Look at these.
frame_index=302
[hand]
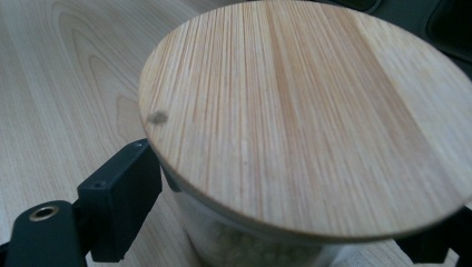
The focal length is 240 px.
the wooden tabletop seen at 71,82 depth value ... 6 in
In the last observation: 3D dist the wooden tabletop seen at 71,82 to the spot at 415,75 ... 7 in
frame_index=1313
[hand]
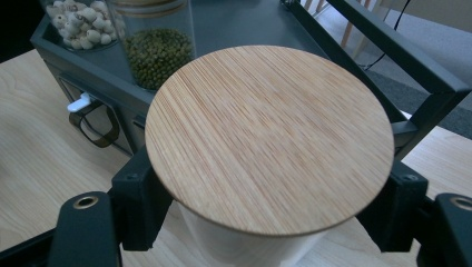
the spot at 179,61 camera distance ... 8 in
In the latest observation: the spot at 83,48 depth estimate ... 10 in
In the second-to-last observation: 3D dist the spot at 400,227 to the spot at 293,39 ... 2 in
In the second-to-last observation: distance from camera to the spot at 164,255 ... 4 in
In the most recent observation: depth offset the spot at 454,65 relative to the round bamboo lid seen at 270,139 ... 57 in
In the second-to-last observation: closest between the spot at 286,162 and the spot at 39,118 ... The spot at 286,162
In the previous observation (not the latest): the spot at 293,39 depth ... 3 in
